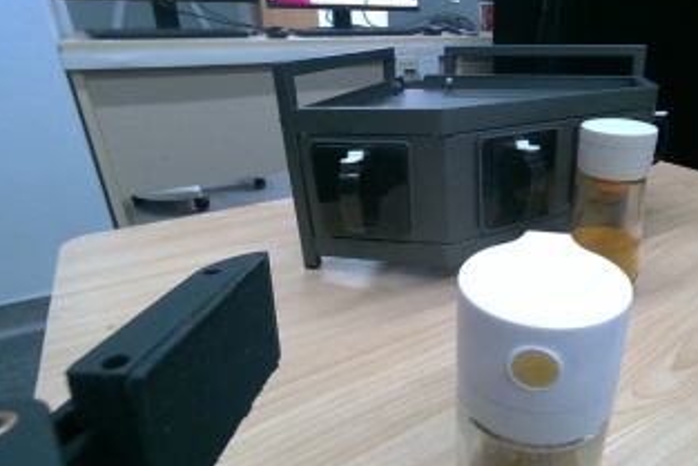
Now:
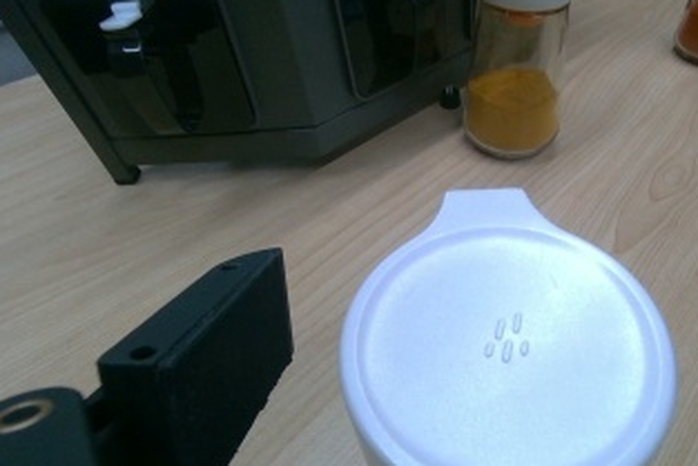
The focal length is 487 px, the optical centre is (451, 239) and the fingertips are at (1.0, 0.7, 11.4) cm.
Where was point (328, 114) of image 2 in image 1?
[459, 237]
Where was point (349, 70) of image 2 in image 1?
[479, 209]
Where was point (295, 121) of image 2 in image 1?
[435, 238]
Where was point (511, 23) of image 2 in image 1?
[601, 189]
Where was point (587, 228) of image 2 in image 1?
[651, 349]
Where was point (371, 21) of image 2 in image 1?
[500, 180]
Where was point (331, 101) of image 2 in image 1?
[463, 228]
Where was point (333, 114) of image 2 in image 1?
[462, 238]
